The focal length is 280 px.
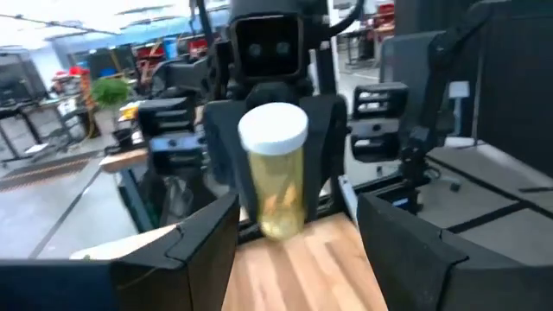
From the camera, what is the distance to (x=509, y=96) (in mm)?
2229

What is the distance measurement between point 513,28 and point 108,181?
4.229 meters

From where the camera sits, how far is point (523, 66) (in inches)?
80.98

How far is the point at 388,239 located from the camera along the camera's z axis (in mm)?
84

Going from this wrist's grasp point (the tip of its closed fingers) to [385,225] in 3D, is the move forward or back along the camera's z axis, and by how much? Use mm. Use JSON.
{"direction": "back", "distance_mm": 25}

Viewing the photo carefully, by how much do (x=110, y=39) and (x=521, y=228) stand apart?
5230 mm

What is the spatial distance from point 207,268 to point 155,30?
4880 mm

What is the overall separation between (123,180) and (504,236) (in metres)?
2.255

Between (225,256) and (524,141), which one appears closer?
(225,256)

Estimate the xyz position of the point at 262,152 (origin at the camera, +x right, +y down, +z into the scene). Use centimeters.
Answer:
(-0.7, -0.2, 12.2)

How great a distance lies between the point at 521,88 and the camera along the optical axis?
83.54 inches

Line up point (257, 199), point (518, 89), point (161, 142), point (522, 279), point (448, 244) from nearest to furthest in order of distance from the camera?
point (522, 279), point (448, 244), point (257, 199), point (161, 142), point (518, 89)

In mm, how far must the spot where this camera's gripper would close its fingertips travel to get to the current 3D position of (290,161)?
26

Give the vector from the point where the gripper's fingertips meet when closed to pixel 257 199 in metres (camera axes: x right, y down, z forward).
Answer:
(-0.021, 0.004, 0.044)

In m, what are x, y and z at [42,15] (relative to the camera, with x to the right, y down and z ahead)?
(-3.347, -2.029, 3.938)

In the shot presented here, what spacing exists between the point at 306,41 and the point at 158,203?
6.845 feet

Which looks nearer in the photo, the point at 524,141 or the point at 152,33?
the point at 524,141

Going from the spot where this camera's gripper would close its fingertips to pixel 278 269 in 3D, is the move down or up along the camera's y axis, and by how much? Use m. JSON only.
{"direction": "down", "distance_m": 0.229}

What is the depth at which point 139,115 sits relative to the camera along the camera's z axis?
0.730ft

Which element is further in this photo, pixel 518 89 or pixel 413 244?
pixel 518 89

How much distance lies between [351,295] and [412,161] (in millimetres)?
430

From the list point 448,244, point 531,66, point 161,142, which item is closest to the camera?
point 448,244

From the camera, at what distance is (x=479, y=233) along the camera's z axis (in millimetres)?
1667

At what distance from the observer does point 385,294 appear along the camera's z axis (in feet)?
0.284

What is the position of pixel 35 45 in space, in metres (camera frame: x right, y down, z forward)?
(-3.634, -1.687, 4.151)

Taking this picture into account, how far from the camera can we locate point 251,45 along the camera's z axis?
7.74 inches

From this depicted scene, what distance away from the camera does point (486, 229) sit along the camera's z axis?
1696mm
